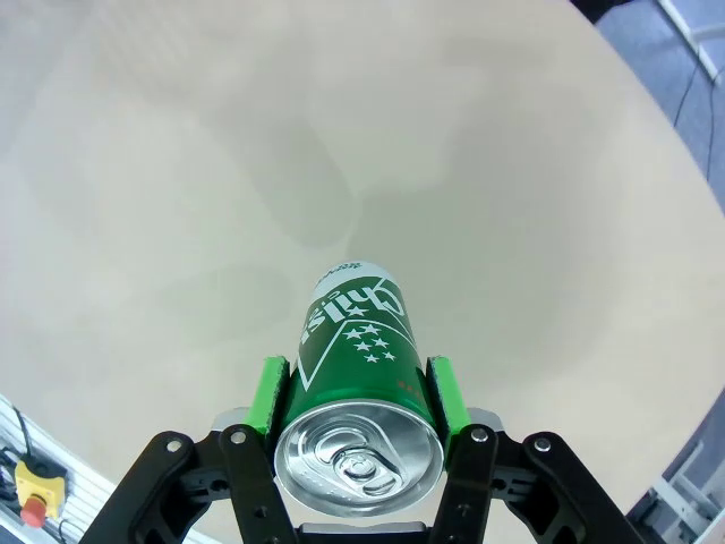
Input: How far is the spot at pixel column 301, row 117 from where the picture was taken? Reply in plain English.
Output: The scene depth at the spot at pixel column 301, row 117 is 26.1cm.
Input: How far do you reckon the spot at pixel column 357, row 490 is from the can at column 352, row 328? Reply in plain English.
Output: Measured point to point, the spot at pixel column 357, row 490 and the can at column 352, row 328 are 5.2cm apart.
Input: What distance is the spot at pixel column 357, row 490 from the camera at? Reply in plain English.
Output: In this image, the depth of the spot at pixel column 357, row 490 is roughly 11.4cm.
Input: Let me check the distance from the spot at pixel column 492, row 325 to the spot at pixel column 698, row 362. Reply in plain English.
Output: The segment joining the spot at pixel column 492, row 325 and the spot at pixel column 698, row 362 has a length of 31.1cm.
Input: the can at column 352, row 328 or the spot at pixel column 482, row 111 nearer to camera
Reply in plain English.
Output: Between the can at column 352, row 328 and the spot at pixel column 482, row 111, the lens is nearest to the can at column 352, row 328.
